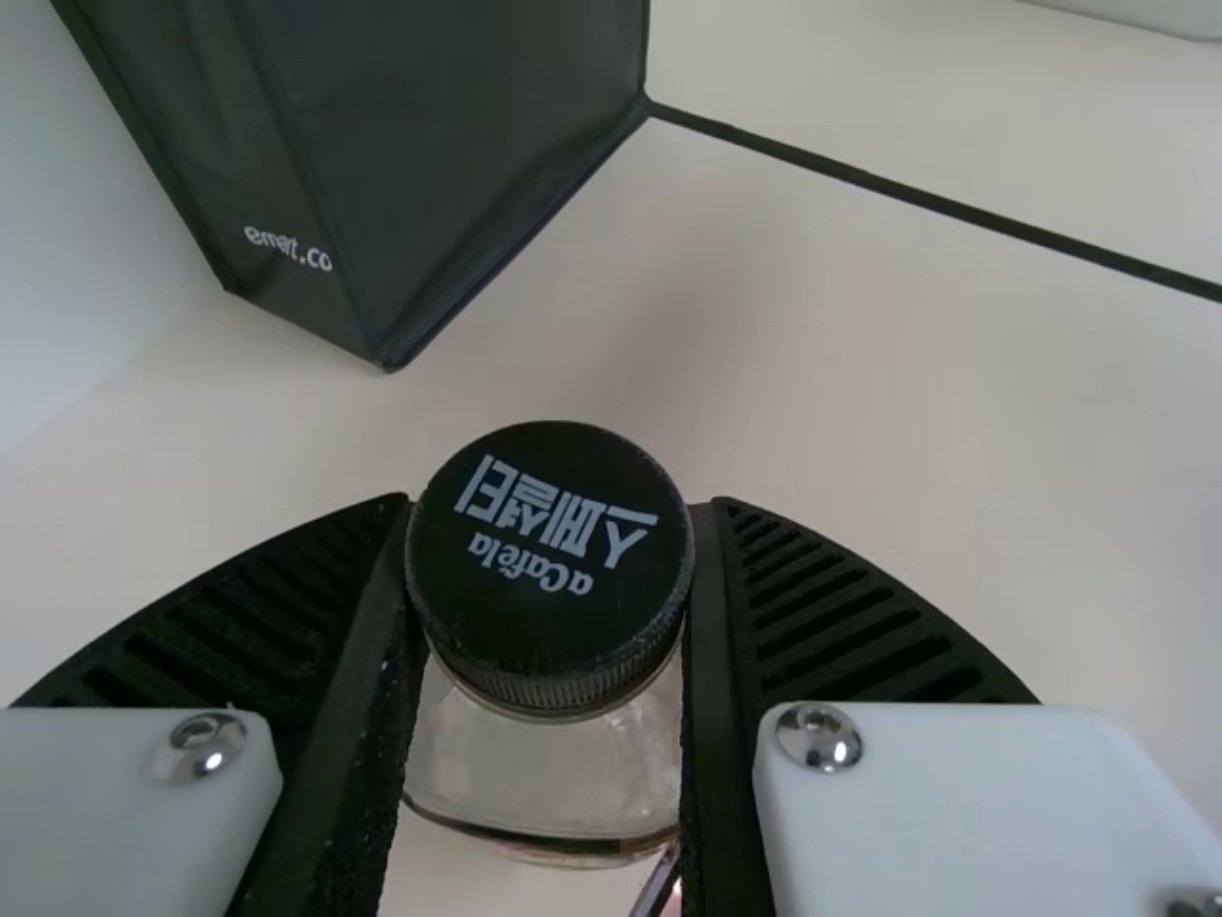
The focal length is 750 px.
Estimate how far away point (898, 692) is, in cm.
8.1
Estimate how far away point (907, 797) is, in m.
0.063
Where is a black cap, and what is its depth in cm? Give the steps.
Location: (548, 535)
Opposite edges: (549, 423), (549, 717)
Size in pixels = 717 - 423 = 294 px
True size ≈ 4.2 cm
Distance from the camera = focal length · true size / size in pixels = 750 · 4.2 / 294 = 10.7 cm
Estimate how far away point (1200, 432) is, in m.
0.375
